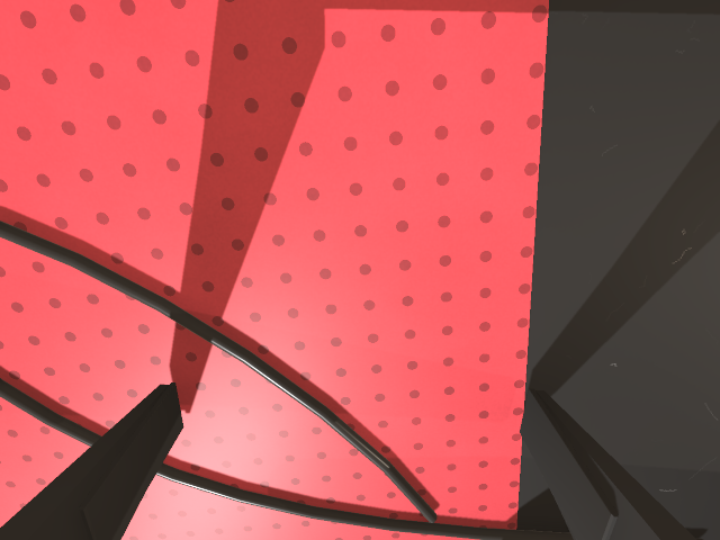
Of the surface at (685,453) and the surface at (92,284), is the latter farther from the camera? no
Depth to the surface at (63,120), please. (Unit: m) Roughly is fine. around 0.08 m
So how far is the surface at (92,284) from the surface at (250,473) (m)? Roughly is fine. around 0.08 m
